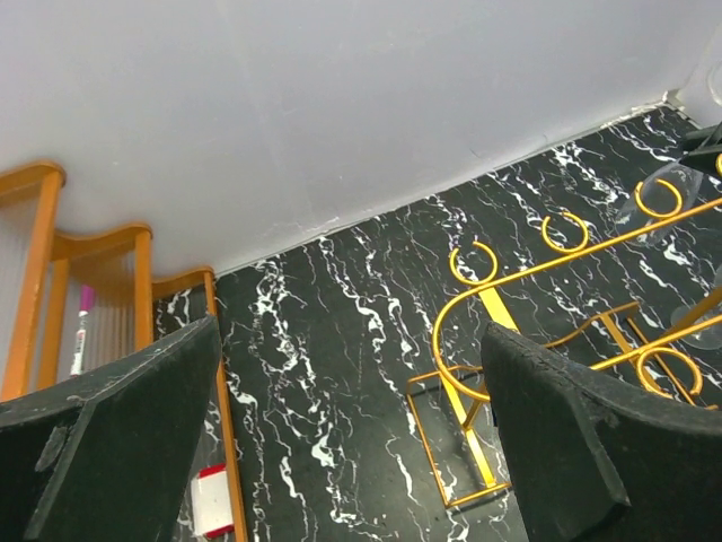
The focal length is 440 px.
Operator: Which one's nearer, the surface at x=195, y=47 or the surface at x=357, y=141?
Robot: the surface at x=195, y=47
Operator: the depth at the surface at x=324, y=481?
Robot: 56.3 centimeters
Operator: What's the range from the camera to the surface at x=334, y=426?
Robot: 60.0 centimeters
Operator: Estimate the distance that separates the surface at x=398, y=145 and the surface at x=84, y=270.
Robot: 51.7 centimeters
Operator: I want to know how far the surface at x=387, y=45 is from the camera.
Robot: 59.7 centimeters
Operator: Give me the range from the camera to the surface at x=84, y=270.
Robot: 63.5 centimeters
